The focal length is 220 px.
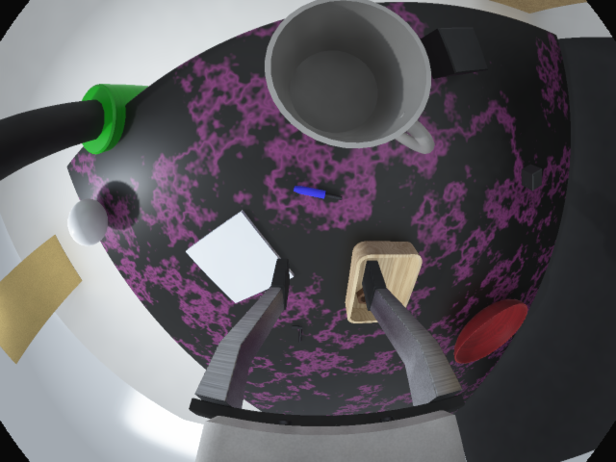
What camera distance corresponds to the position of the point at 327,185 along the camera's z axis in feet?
0.725

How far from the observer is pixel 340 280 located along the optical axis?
27.8cm

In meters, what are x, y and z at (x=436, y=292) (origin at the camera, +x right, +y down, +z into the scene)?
(0.192, 0.091, 0.289)

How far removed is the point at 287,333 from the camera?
1.093ft

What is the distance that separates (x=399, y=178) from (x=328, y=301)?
184mm

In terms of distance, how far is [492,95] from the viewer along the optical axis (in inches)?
6.29

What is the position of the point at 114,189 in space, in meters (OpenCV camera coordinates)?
(-0.263, -0.057, 0.221)

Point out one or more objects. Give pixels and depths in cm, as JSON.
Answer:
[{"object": "nut", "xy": [359, 296], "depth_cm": 27.4}, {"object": "plug", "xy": [315, 192], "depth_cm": 21.7}, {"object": "ball", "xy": [88, 222], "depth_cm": 19.0}, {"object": "cube", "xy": [531, 177], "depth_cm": 17.8}, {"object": "bowl", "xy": [489, 331], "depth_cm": 34.1}, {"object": "mug", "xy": [350, 75], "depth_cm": 16.6}]

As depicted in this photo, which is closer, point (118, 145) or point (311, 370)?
point (118, 145)

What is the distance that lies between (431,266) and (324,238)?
15.2cm

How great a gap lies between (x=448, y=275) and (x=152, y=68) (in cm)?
120.4

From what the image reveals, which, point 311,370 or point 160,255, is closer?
point 160,255

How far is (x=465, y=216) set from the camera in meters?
0.231

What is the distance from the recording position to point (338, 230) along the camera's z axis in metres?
0.244

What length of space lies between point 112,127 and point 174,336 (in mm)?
388

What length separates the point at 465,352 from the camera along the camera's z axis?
1.127 feet

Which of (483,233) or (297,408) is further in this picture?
(297,408)

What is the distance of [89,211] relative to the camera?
192 mm
